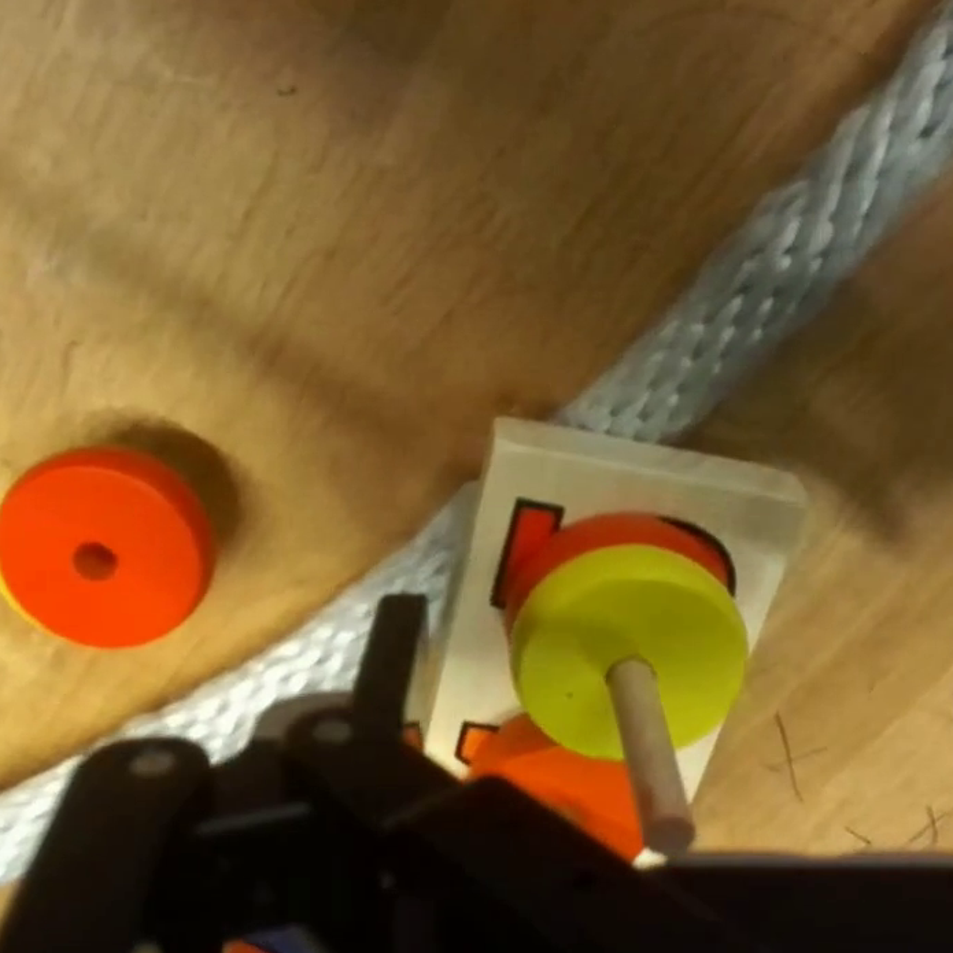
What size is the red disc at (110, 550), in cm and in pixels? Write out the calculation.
Actual span ~ 3.6 cm
Edge pixels: (14, 486), (195, 607)
Apparent span = sqrt((195 - 14)**2 + (607 - 486)**2) = 218 px
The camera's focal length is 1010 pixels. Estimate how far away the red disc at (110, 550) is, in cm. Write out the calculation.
Distance from the camera = focal length * actual span / apparent span = 1010 * 3.6 / 218 = 16.7 cm
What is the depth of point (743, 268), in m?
0.165
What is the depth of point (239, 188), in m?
0.166
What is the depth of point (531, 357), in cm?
17.9
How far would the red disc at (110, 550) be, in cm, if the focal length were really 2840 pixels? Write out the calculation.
Distance from the camera = focal length * actual span / apparent span = 2840 * 3.6 / 218 = 46.9 cm
